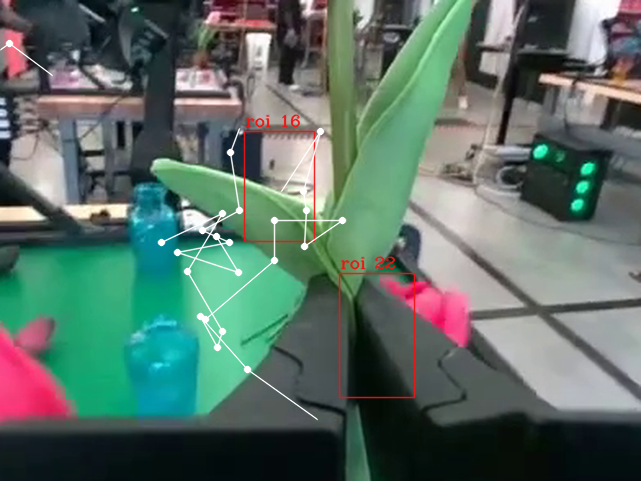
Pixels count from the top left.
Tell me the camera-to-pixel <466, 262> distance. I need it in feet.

9.3

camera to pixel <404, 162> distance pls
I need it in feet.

0.4

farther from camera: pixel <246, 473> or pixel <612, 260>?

pixel <612, 260>

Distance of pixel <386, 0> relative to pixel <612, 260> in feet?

12.1

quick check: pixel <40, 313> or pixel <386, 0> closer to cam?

pixel <40, 313>

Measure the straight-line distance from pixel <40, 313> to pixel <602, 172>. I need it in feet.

11.3

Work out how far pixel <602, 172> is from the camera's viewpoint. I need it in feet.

11.0

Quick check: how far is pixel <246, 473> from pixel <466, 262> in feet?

9.5

